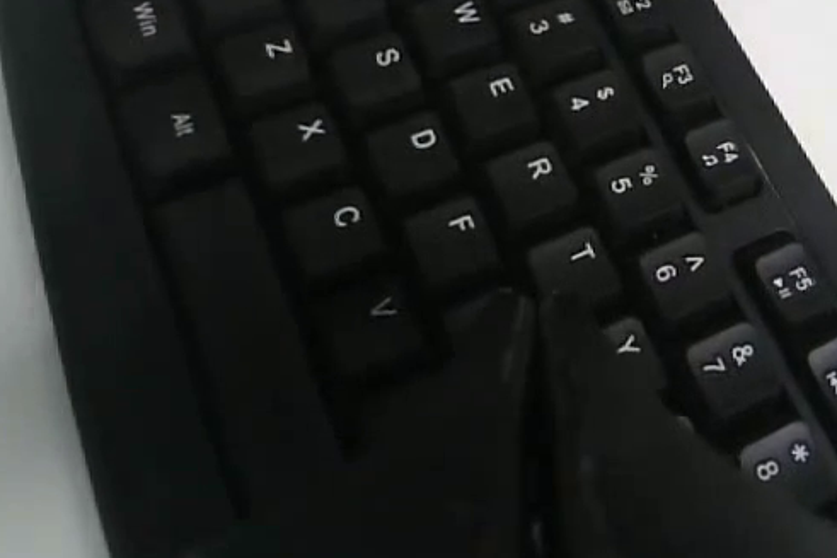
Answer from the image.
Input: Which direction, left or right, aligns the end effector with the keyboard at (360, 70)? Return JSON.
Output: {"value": "left"}
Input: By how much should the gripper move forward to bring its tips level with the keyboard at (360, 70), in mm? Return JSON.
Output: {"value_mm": 62}
